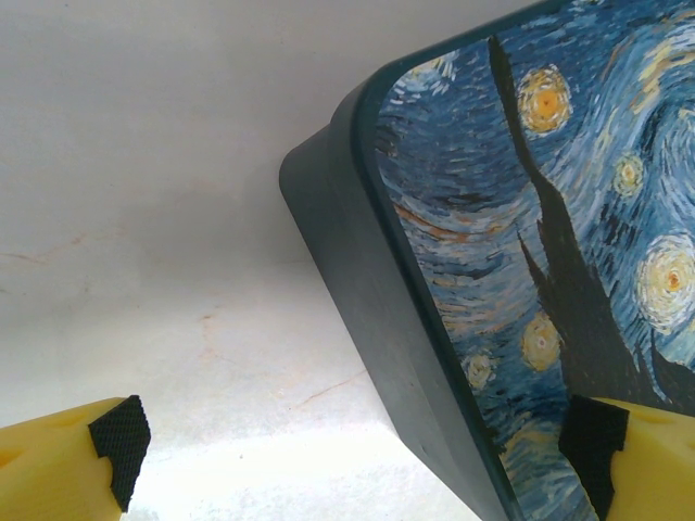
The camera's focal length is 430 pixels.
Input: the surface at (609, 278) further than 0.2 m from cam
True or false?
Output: false
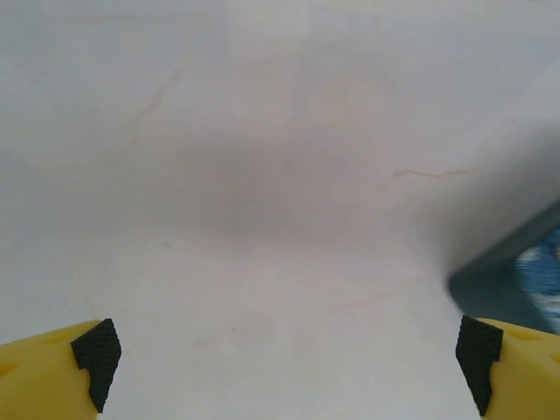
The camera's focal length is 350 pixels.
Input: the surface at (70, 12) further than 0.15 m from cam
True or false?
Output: true
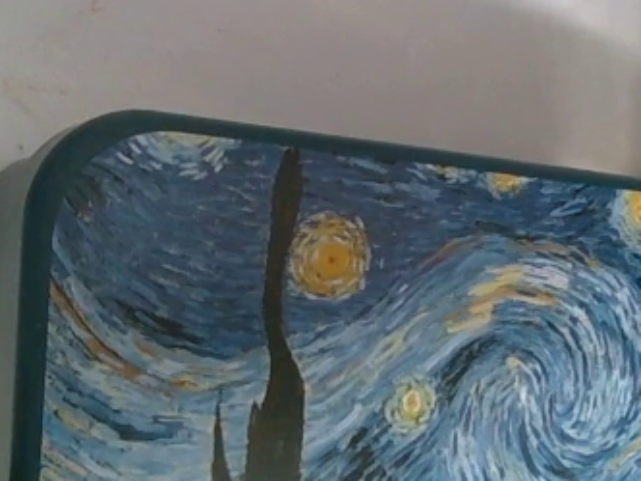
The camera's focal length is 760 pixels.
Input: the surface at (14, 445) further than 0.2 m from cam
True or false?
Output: false
